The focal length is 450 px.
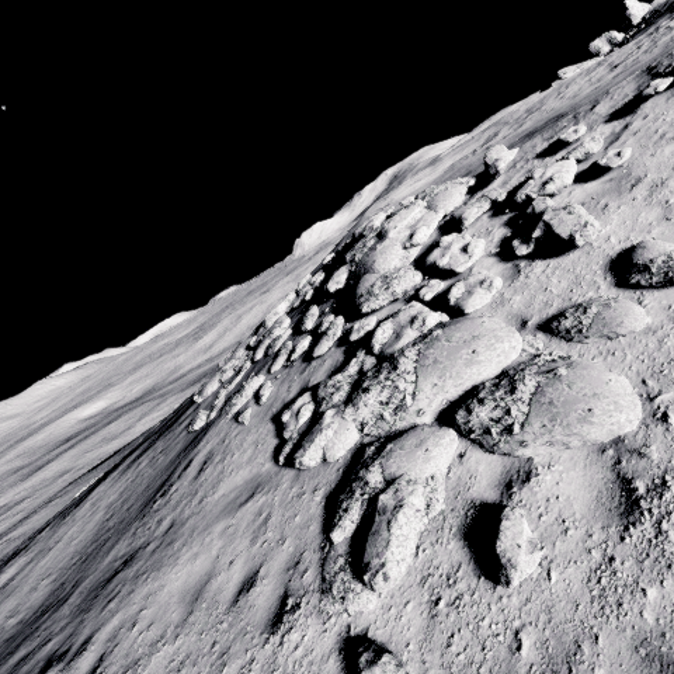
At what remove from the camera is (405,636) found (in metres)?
4.38

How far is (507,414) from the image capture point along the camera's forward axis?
5.11 metres

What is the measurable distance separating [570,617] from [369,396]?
3.85 m

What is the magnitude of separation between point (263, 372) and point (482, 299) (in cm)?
725

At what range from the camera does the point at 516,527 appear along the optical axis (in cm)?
423

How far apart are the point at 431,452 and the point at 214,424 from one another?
853 cm

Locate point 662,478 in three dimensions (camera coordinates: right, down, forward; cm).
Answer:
(280, 122, 385)

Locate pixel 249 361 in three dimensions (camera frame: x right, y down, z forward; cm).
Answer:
(-300, 83, 1546)

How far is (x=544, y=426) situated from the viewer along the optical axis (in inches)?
186

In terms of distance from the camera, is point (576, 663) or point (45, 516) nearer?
point (576, 663)

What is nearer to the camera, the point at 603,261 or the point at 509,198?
the point at 603,261

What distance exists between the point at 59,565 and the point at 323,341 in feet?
39.1

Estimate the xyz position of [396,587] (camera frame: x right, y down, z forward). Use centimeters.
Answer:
(63, 264, 479)

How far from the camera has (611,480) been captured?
162 inches

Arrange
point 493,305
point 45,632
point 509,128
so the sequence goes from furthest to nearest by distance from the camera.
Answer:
point 509,128 > point 45,632 > point 493,305

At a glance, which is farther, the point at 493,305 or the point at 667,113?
the point at 667,113

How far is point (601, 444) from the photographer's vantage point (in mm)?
4402

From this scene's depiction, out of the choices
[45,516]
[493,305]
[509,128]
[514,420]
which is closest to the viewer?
[514,420]

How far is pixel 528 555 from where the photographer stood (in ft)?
13.1

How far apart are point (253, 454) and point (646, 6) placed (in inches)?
2689

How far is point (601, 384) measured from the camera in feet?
15.0

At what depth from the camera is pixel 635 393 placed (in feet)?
14.4

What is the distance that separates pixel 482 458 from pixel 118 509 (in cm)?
1343
